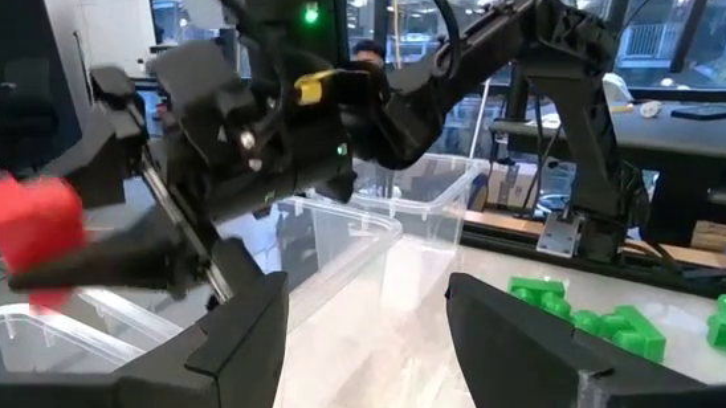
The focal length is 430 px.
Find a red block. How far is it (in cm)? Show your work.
Location: (31, 212)
Opposite edges: (18, 182), (48, 258)
Apparent span = √((48 − 18)² + (258 − 182)²) = 82 px
True span ≈ 4.0 cm
Depth = focal length × true span ÷ apparent span = 430 × 4.0 ÷ 82 = 21.0 cm
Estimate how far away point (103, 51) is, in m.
4.223
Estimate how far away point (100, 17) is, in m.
4.104
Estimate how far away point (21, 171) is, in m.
3.705
